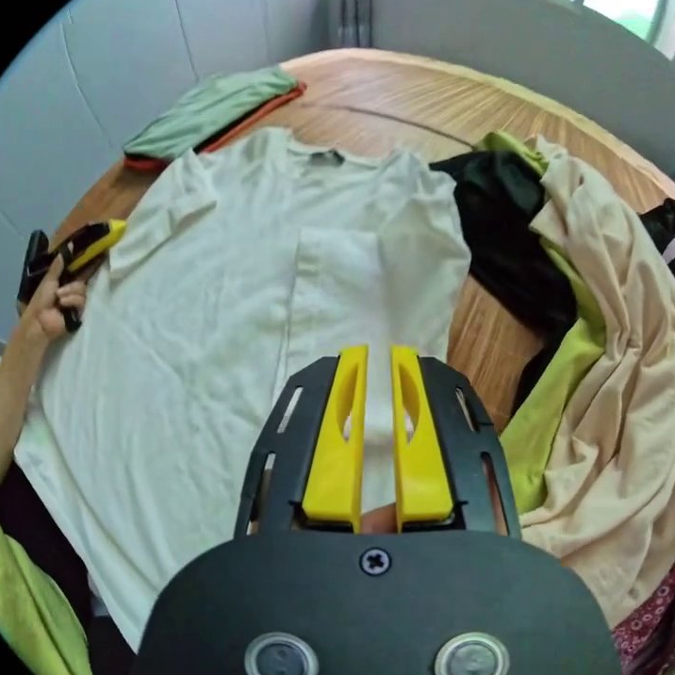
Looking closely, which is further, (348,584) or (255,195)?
(255,195)

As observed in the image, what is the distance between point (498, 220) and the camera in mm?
238

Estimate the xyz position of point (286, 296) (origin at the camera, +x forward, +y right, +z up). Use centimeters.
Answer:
(25.2, -5.0, 3.9)

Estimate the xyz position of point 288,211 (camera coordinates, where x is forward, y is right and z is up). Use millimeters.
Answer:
(305, -63, 154)

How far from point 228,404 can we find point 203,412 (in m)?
0.027

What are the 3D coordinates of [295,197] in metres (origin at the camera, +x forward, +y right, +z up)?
(0.315, -0.058, 0.179)

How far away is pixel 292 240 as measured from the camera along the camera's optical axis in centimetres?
28.3

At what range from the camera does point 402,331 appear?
226 millimetres

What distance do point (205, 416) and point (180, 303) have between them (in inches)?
5.27

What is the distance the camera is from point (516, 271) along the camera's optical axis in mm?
231

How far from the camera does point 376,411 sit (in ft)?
0.664

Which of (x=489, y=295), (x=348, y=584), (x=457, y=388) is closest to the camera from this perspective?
(x=348, y=584)

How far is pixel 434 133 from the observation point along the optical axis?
1.220ft

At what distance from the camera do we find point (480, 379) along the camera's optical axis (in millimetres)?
209

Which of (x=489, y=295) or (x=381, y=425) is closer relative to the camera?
(x=381, y=425)

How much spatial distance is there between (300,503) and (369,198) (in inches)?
12.31

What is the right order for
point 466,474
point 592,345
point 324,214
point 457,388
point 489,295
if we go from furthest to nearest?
point 324,214 → point 489,295 → point 592,345 → point 457,388 → point 466,474

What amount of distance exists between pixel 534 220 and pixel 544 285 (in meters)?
0.081

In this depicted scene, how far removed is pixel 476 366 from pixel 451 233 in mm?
123

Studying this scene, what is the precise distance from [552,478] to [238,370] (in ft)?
0.931

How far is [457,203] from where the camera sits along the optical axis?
9.94 inches

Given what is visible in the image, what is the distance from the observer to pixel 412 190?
0.880 ft

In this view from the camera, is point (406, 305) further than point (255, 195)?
No
